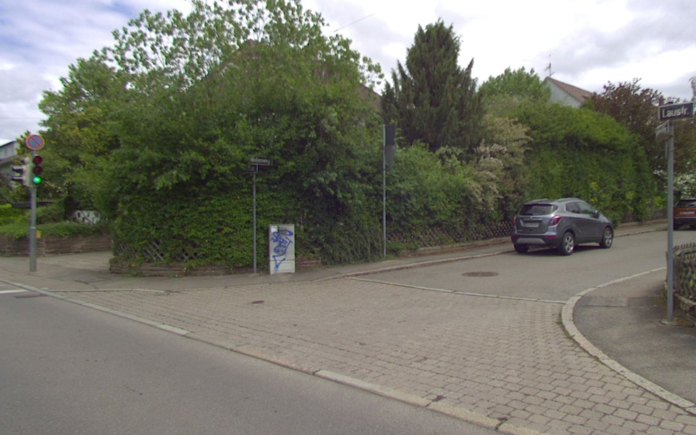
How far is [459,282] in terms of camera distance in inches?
425

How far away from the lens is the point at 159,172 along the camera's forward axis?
41.7ft

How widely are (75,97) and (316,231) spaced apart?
56.3 ft

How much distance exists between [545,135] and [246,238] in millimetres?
13143

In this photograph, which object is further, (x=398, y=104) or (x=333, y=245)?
(x=398, y=104)

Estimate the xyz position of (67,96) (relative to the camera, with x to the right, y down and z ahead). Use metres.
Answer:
(-12.52, -5.29, 24.08)

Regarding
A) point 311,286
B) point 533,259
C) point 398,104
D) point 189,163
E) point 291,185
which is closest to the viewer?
point 311,286

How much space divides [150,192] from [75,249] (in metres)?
12.0

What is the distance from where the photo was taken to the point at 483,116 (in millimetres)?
19133

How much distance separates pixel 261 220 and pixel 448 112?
818cm

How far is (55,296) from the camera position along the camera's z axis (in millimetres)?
11165

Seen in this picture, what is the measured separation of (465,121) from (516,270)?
302 inches

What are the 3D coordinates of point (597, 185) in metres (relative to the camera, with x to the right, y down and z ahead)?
(11.22, -1.41, 22.11)

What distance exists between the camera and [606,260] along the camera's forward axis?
521 inches

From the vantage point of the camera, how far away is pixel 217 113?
12090 millimetres

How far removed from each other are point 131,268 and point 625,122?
954 inches

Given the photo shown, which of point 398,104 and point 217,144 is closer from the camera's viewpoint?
point 217,144

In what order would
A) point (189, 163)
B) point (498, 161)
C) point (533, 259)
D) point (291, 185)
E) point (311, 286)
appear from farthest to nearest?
point (498, 161) > point (533, 259) > point (291, 185) > point (189, 163) > point (311, 286)

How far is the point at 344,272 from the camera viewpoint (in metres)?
12.4

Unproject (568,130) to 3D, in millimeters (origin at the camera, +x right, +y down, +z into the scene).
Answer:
(9394, -3610, 20964)

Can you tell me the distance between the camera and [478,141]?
18220 millimetres

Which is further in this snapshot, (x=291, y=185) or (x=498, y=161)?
(x=498, y=161)

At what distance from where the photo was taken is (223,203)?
41.0 feet
